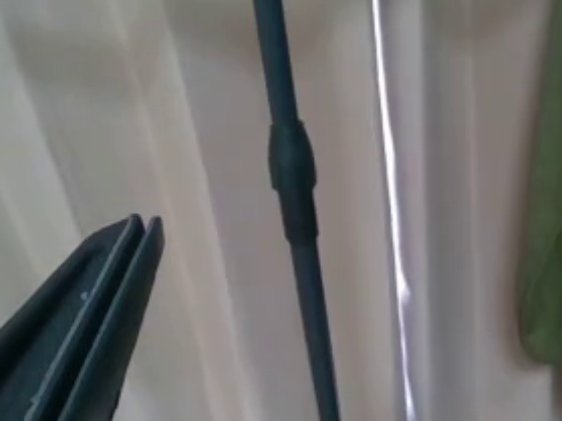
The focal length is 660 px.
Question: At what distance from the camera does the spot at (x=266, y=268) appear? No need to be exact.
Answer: 80 centimeters.

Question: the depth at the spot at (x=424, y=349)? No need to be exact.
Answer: 82 centimeters.

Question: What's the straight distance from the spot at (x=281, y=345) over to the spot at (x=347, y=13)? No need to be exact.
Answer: 43 centimeters.

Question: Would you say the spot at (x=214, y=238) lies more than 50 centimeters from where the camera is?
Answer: Yes.

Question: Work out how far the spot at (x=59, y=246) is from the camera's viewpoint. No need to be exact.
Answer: 80 centimeters.

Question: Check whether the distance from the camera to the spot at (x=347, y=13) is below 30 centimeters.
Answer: No.

